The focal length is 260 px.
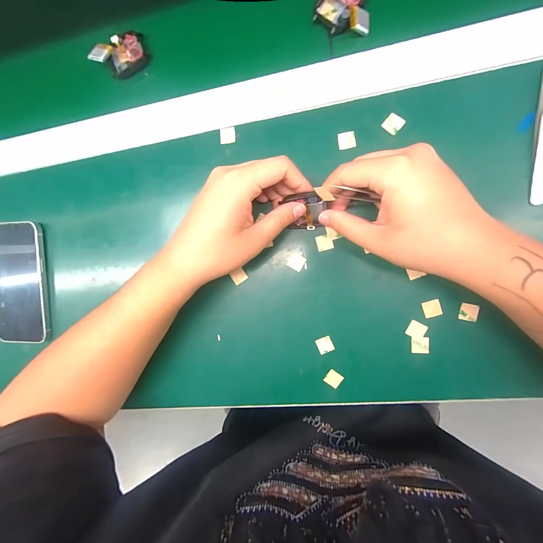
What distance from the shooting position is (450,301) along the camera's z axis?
0.245 meters

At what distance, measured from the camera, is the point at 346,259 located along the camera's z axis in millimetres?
259

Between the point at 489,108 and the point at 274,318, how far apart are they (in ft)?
0.909

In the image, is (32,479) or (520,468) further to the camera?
(520,468)

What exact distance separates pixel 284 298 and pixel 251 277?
4.1 cm

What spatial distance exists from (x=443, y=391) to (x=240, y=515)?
0.666 ft

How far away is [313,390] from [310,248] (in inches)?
5.88

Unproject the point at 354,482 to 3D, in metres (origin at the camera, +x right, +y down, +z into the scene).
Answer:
(0.069, 0.176, 0.218)

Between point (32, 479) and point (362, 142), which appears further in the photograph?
point (362, 142)

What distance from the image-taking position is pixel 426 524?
0.514 ft

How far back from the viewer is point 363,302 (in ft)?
0.851

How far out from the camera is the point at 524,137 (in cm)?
22.8

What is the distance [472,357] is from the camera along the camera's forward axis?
24.6 cm

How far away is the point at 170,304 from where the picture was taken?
223mm

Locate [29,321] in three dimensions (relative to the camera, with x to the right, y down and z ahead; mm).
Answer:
(-296, 61, 319)

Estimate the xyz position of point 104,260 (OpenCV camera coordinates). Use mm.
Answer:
(-194, -13, 304)

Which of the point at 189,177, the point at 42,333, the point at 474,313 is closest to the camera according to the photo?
the point at 474,313

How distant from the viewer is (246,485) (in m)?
0.199

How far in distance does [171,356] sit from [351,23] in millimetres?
371

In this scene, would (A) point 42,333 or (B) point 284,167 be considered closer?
(B) point 284,167

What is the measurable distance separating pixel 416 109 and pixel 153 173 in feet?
0.888

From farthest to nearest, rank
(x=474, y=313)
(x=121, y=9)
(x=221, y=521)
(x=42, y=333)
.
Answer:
(x=121, y=9) > (x=42, y=333) > (x=474, y=313) > (x=221, y=521)

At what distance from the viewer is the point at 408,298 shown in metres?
0.252
